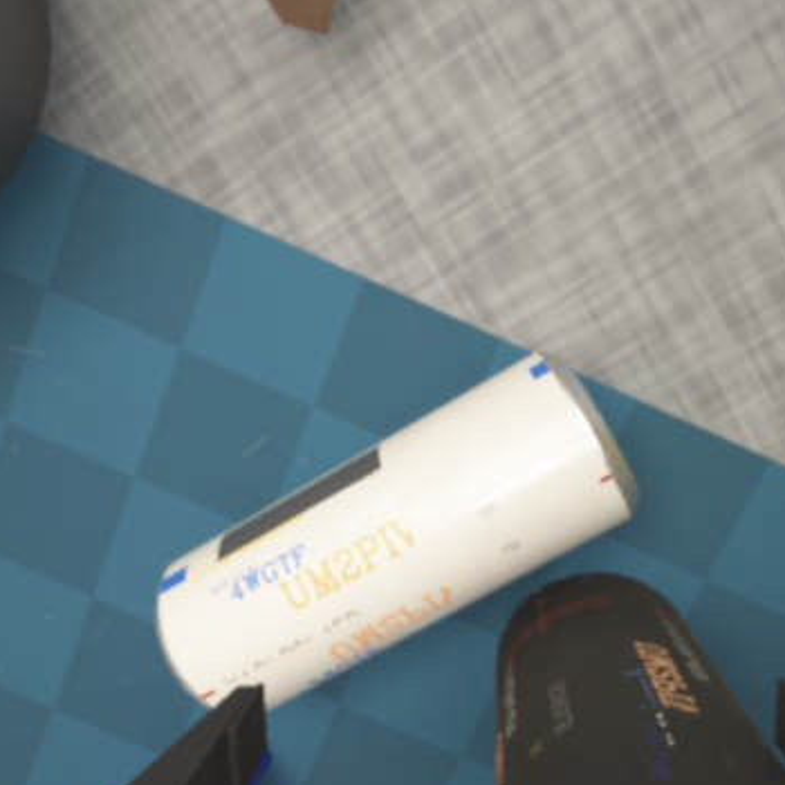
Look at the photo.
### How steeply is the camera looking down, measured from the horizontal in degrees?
~80 deg

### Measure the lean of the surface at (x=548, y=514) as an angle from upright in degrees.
~70 deg

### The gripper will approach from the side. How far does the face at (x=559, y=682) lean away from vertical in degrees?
~0 deg

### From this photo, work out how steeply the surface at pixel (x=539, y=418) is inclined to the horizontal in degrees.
~30 deg

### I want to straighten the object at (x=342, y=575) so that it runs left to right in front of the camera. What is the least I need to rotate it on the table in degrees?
~31 deg

